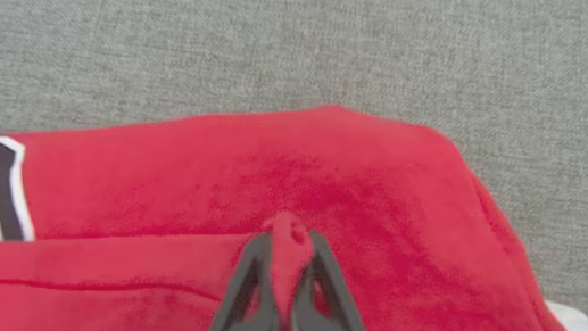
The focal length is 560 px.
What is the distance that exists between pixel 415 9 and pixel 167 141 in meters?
0.082

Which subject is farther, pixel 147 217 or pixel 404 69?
pixel 404 69

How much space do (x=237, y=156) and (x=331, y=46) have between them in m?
0.052

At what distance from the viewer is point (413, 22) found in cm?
16.2

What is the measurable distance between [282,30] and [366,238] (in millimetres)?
71

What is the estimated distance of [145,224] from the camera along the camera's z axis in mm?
118

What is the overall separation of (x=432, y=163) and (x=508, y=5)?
7.0cm

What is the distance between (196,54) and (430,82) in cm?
6.5

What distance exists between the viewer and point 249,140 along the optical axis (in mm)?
126

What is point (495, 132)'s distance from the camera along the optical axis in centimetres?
14.9

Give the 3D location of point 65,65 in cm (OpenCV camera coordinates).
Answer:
(-6.2, -2.7, 15.7)

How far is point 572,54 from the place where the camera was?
0.518 ft

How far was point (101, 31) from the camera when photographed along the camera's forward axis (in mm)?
161

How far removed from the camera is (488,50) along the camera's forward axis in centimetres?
15.8

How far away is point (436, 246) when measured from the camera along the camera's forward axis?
11.3 cm

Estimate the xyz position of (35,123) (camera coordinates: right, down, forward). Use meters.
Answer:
(-0.068, -0.011, 0.151)

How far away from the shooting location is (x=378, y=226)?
118 mm

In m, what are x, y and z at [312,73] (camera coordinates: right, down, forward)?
(0.005, -0.025, 0.155)

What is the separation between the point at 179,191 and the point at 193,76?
4.5 centimetres
